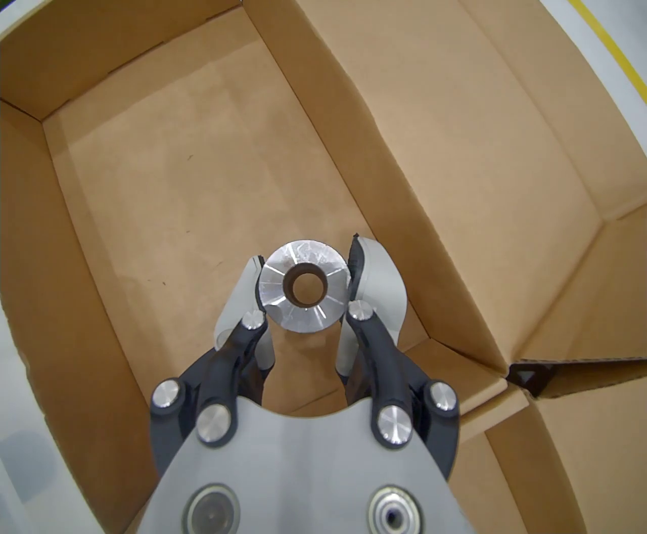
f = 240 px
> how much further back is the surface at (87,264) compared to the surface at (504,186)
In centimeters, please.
5.0
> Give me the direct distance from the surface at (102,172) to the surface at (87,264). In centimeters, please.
7.3
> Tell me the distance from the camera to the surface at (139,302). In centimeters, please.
17.6
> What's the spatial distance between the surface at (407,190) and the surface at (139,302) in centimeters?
19.4
